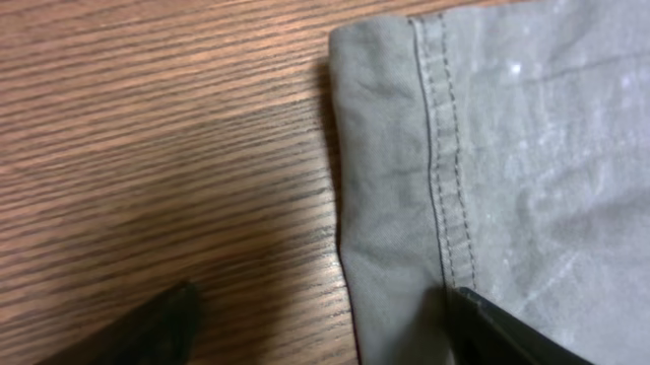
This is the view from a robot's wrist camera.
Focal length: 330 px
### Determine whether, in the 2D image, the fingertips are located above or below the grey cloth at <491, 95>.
below

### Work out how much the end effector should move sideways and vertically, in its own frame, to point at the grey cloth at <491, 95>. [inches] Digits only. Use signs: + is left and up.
[-2.0, 2.0]

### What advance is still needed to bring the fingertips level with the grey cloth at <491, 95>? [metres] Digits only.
0.032

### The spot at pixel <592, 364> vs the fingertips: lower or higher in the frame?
lower

